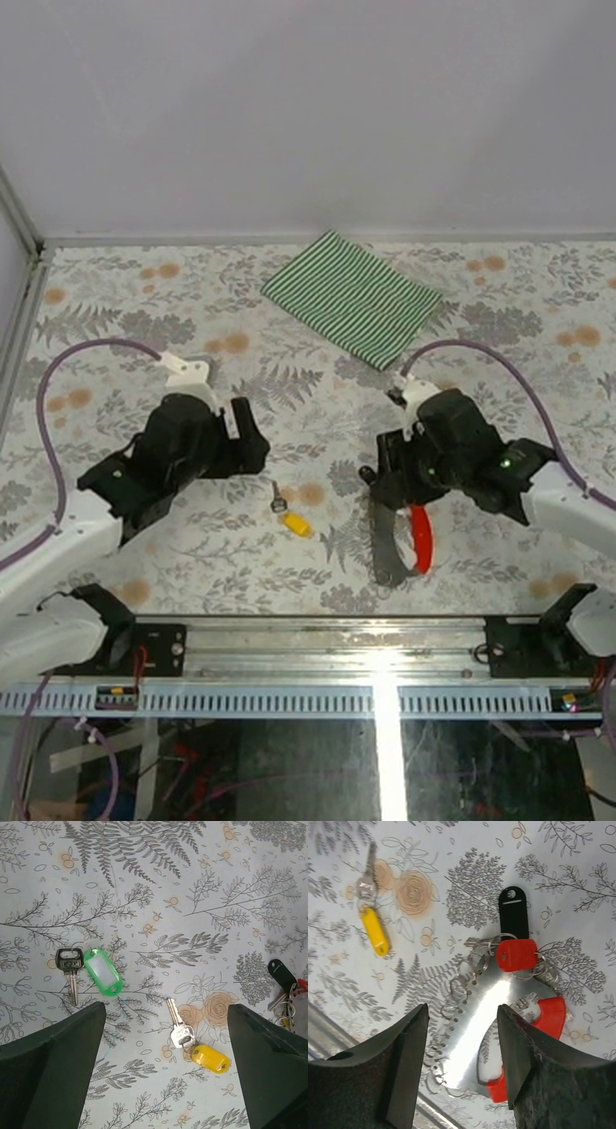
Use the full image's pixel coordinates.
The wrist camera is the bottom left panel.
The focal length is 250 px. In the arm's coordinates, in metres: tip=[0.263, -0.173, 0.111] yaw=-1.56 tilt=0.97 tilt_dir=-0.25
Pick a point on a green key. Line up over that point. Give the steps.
Green key: at (103, 972)
Spot straight below the gripper: (129, 1001)
Offset right in the picture ≈ -0.026 m
Offset up in the picture ≈ 0.028 m
Picture right, in the arm's axes = (cos(yaw), sin(yaw)) = (cos(-1.56), sin(-1.56)) = (0.011, -1.000)
Picture up, in the arm's axes = (-sin(yaw), cos(yaw)) = (1.000, 0.011)
Move = offset right · picture right + offset up · picture up = -0.026 · (0.011, -1.000) + 0.028 · (1.000, 0.011) = (0.028, 0.026) m
New position = tip + move = (0.263, -0.173) + (0.028, 0.026) = (0.291, -0.147) m
Length of the move = √(0.028² + 0.026²) = 0.038 m
Already lined up (within 0.02 m)? 0.038 ≥ 0.02, so no
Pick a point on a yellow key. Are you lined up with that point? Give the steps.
Yellow key: at (211, 1057)
Spot straight below the gripper: (129, 1001)
Offset right in the picture ≈ 0.088 m
Offset up in the picture ≈ -0.060 m
Picture right, in the arm's axes = (cos(yaw), sin(yaw)) = (cos(-1.56), sin(-1.56)) = (0.011, -1.000)
Picture up, in the arm's axes = (-sin(yaw), cos(yaw)) = (1.000, 0.011)
Move = offset right · picture right + offset up · picture up = 0.088 · (0.011, -1.000) + (-0.060) · (1.000, 0.011) = (-0.059, -0.089) m
New position = tip + move = (0.263, -0.173) + (-0.059, -0.089) = (0.204, -0.262) m
Length of the move = √((-0.059)² + (-0.089)²) = 0.107 m
Lined up (within 0.02 m)? 0.107 ≥ 0.02, so no
